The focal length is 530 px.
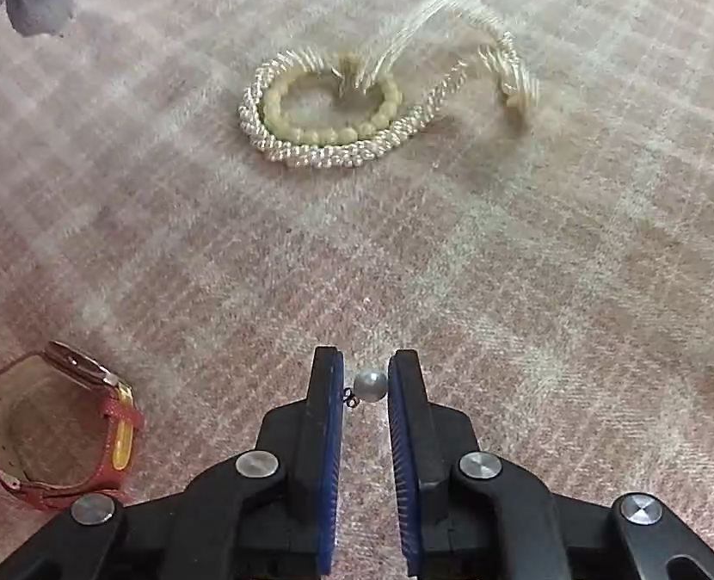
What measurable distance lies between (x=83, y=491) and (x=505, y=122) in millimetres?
209

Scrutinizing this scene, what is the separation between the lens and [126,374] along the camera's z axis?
172 millimetres

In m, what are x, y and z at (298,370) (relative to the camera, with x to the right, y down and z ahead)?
(-0.019, 0.026, 0.170)

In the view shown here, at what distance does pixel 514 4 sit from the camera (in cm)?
25.2

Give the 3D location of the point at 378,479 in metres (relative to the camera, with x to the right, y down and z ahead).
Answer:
(0.006, 0.057, 0.152)

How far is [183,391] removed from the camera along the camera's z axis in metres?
0.168

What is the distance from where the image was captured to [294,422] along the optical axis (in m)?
0.091

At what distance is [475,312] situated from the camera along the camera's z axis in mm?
174

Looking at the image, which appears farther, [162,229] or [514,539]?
[162,229]

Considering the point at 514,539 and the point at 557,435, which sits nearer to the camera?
the point at 514,539

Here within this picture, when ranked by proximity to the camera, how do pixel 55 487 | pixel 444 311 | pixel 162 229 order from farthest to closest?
pixel 162 229
pixel 444 311
pixel 55 487

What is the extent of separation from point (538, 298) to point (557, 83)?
0.369 ft

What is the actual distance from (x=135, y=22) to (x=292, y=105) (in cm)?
13.3

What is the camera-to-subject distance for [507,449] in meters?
0.153

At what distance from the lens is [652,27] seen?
0.242m

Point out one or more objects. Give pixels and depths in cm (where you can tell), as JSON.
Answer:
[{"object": "tiny round silver-white pearl earring", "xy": [371, 385], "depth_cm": 12.0}, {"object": "red-strapped wristwatch", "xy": [67, 434], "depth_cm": 16.2}, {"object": "cream round-bead bracelet", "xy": [335, 126]}]

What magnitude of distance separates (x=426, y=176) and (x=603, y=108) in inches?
3.73

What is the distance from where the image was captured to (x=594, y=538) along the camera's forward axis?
0.066 m
